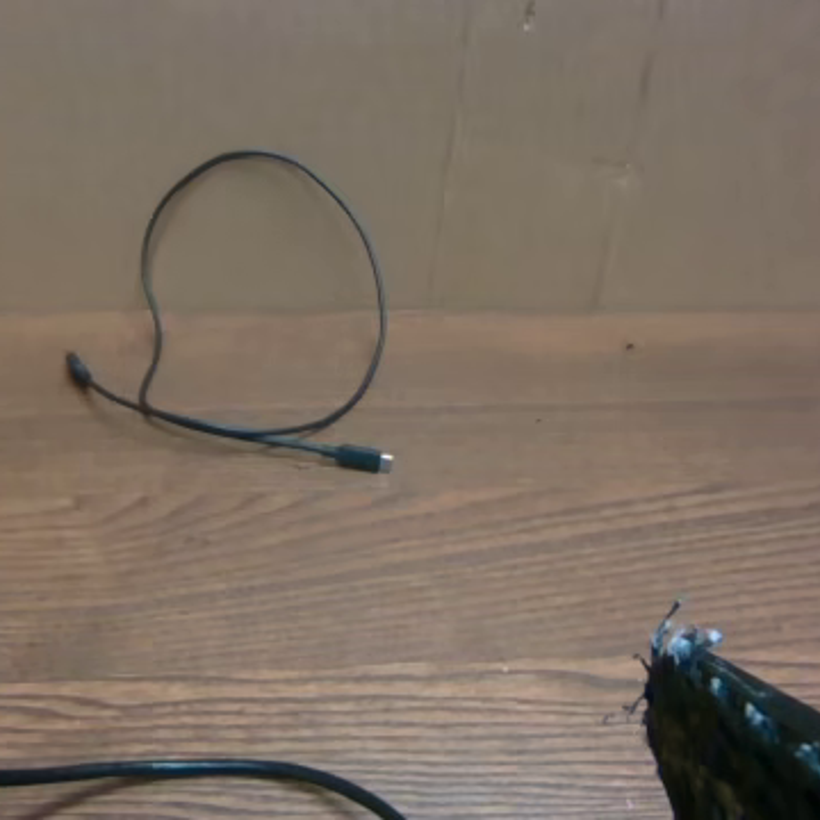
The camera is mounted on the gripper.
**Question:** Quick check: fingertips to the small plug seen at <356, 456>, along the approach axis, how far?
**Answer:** 30.0 cm

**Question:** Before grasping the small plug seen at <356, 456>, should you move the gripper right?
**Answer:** yep

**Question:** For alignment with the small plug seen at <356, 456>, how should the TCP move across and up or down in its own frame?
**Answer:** right 3.2 cm, then down 13.9 cm

